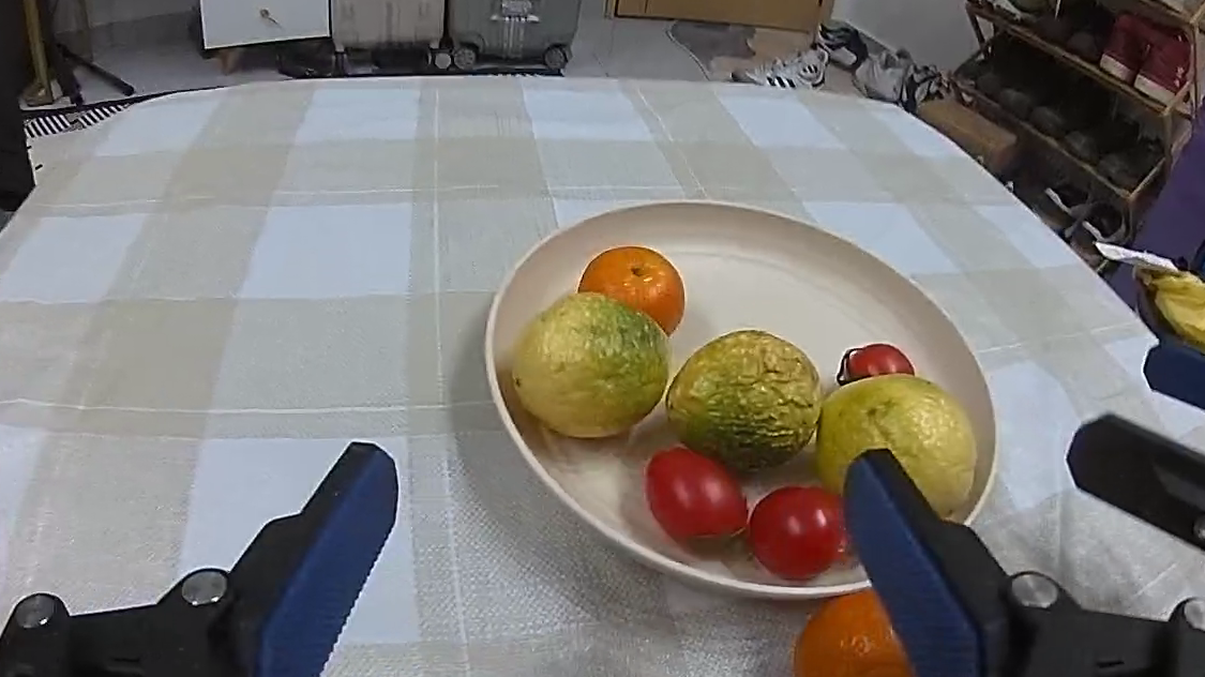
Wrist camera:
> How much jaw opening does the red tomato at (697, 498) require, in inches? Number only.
1.3
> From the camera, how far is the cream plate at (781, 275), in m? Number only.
0.366
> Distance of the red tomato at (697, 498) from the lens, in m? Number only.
0.219
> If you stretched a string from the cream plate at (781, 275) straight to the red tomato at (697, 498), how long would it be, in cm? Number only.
17.8
